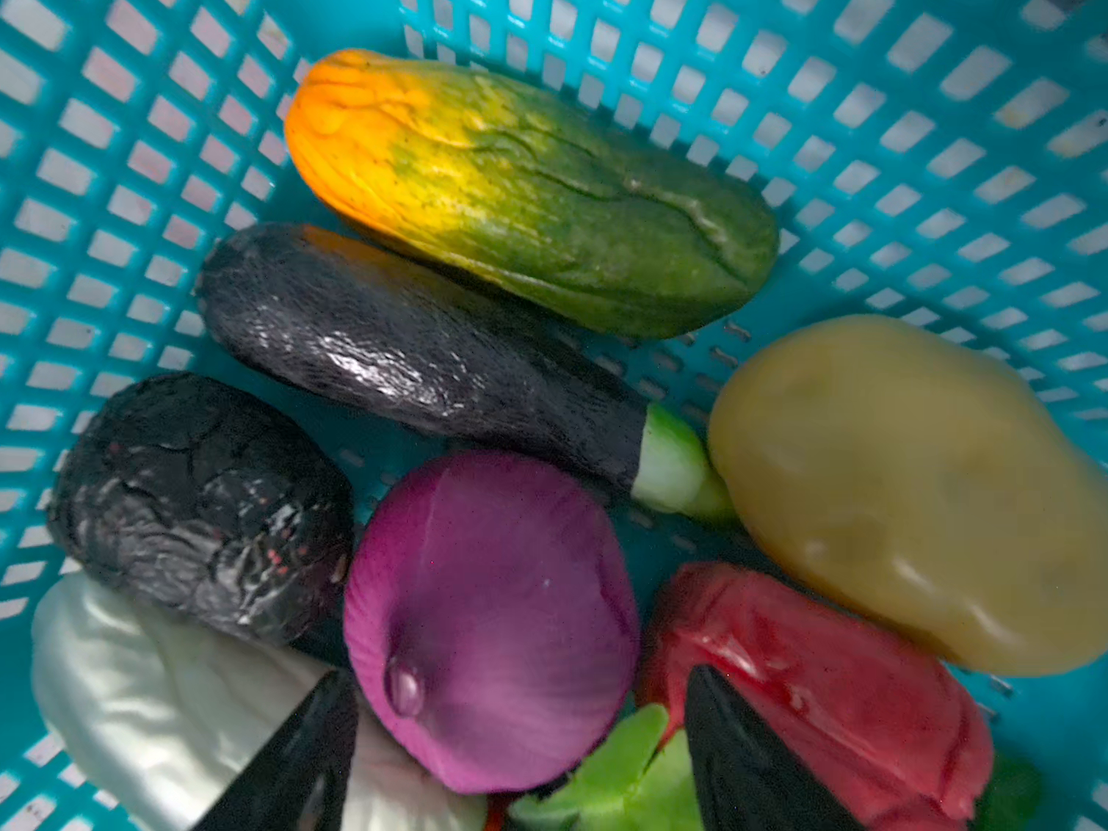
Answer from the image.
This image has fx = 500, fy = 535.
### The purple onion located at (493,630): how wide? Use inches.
2.6 in

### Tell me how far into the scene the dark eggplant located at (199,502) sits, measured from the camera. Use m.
0.112 m

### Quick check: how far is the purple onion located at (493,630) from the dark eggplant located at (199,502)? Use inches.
2.8 in

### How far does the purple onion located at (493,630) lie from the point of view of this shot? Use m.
0.098 m

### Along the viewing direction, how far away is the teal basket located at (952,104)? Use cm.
9.1 cm

